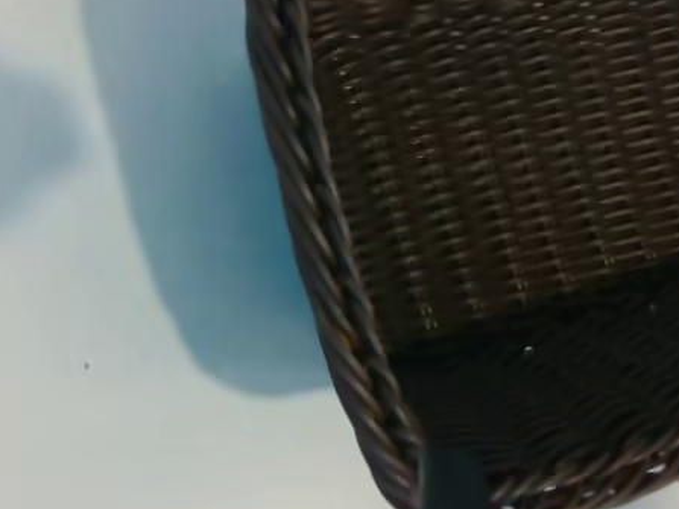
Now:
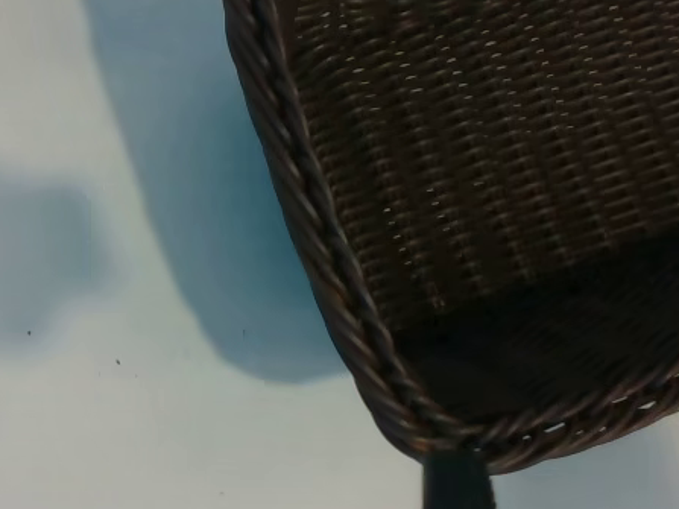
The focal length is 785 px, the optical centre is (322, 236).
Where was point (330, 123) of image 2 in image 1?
[335, 122]
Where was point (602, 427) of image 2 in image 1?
[610, 490]
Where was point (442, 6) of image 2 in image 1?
[464, 2]
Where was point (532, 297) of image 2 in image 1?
[527, 321]
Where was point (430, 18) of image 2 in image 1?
[449, 13]
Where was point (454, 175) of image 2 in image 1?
[460, 187]
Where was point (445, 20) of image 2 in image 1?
[465, 16]
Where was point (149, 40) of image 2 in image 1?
[145, 11]
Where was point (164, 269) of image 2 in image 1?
[146, 268]
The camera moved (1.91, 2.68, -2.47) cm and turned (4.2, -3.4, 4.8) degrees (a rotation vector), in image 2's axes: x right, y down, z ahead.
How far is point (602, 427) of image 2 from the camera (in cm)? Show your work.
Same point in image 1: (610, 490)
Lens distortion: small
Without the rotation = (610, 490) rotated by (-4.2, 3.4, -4.8) degrees = (697, 534)
Parallax in y = 534 - 427 = 107 px
Pixels from centre = 534 - 236 = 298 px
Depth = (focal length · move down - pixels from centre · move ahead) / parallax = (785 · 2.68 - 298 · (-2.47)) / 107 = (2103.8 - (-736.06)) / 107 = 2839.86 / 107 = 26.5 cm
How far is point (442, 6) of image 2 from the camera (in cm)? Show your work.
Same point in image 1: (464, 2)
Lens distortion: small
Without the rotation = (464, 2) rotated by (-4.2, 3.4, -4.8) degrees = (492, 48)
Parallax in x = 492 - 442 = 50 px
Pixels from centre = 492 - 322 = 170 px
Depth = (focal length · move right - pixels from centre · move ahead) / parallax = (785 · 1.91 - 170 · (-2.47)) / 50 = (1499.35 - (-419.9)) / 50 = 1919.25 / 50 = 38.4 cm
